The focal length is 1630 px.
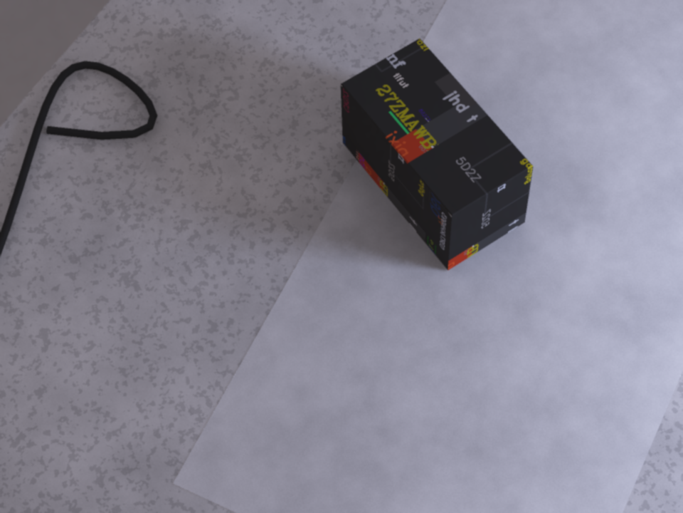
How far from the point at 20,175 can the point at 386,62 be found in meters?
0.27

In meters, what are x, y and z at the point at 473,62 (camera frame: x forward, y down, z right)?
(1.194, -0.142, 0.097)

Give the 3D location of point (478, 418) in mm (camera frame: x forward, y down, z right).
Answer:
(1057, 105, 89)

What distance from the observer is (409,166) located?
1.06 meters

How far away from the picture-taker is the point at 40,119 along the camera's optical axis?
1171 mm

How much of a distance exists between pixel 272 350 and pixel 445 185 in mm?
160

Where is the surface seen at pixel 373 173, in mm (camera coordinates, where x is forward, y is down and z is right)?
(1138, -58, 22)

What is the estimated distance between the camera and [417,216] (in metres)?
1.10

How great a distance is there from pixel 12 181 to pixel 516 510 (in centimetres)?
42.4

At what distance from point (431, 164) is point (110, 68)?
0.27 metres

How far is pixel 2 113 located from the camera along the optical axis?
2.31m

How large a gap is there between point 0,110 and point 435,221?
1.36 m

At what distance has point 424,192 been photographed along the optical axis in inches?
42.00

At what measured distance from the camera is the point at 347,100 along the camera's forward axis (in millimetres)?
1103

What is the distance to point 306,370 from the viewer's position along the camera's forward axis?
1.08 meters

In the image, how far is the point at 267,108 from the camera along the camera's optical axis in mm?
1178

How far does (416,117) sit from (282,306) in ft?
0.51

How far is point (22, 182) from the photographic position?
1.15 m
